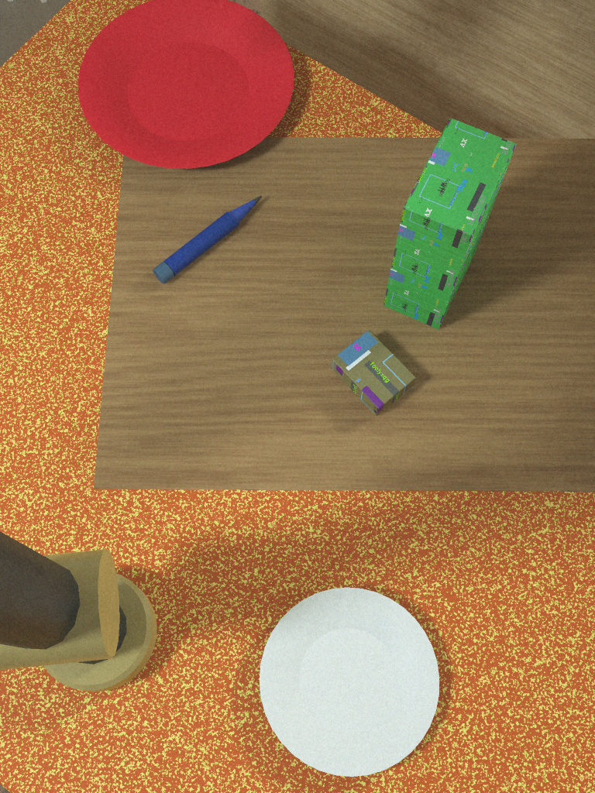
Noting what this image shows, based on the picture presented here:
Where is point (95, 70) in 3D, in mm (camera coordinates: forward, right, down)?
(943, -218, -353)

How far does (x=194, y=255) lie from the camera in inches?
34.16

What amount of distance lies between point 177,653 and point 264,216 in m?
0.439

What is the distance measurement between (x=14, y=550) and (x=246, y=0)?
5.338ft

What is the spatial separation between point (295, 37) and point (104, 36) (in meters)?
0.532

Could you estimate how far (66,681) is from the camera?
2.315ft

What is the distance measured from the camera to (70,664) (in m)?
0.709

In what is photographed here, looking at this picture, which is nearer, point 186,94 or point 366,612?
point 366,612

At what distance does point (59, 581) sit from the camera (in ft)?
1.700

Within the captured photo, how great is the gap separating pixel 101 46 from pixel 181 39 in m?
0.089

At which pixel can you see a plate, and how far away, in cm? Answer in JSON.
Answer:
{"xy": [349, 681], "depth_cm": 73.4}

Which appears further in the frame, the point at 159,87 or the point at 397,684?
the point at 159,87

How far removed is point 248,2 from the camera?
1.796 meters

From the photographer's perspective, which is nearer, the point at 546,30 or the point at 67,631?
the point at 67,631

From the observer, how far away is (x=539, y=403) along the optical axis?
82.7cm

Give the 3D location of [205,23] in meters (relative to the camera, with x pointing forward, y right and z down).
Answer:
(0.974, -0.103, -0.417)

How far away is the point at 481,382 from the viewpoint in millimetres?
835

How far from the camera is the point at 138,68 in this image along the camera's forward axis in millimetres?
962
